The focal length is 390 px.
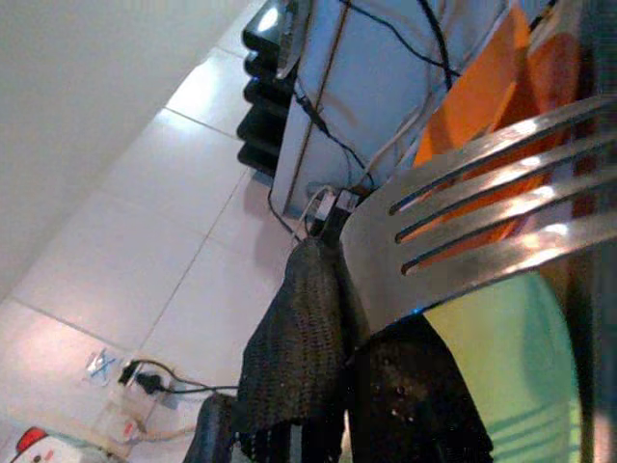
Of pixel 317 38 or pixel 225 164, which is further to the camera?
pixel 225 164

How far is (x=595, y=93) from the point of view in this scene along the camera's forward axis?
0.245 meters

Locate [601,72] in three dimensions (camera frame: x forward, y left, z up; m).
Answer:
(0.248, -0.189, 0.099)

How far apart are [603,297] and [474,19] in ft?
1.132

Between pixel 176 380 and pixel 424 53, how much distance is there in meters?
0.673

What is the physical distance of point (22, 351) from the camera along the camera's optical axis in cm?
70.4

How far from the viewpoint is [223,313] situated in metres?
0.791

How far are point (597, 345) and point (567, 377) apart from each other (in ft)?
0.067

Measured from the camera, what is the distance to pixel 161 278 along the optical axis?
0.799 metres

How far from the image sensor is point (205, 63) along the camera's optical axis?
1045 millimetres

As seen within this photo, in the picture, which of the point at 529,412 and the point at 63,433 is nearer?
the point at 529,412

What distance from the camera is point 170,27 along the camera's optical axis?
944mm

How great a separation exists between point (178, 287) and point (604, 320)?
752 millimetres

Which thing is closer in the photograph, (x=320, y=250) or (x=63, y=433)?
(x=320, y=250)

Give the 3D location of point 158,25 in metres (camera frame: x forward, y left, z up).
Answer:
(0.909, 0.356, 0.475)

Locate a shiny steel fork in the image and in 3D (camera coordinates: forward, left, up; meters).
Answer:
[472, 258], at (0.061, -0.026, -0.005)

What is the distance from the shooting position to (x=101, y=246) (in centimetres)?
80.7

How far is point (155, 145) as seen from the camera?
0.922m
